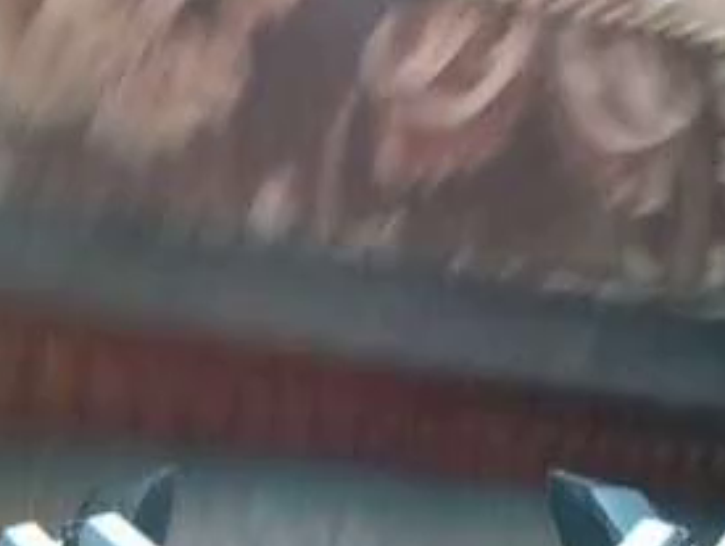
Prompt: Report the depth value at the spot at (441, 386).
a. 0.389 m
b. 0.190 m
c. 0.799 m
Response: c. 0.799 m

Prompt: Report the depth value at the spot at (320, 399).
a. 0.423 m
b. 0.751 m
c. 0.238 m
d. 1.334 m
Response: b. 0.751 m

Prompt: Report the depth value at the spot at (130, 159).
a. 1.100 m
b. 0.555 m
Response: b. 0.555 m

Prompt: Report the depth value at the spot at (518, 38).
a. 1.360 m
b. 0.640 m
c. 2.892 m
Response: b. 0.640 m

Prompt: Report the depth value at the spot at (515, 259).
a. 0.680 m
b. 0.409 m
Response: a. 0.680 m

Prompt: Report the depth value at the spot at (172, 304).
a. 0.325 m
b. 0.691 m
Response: b. 0.691 m

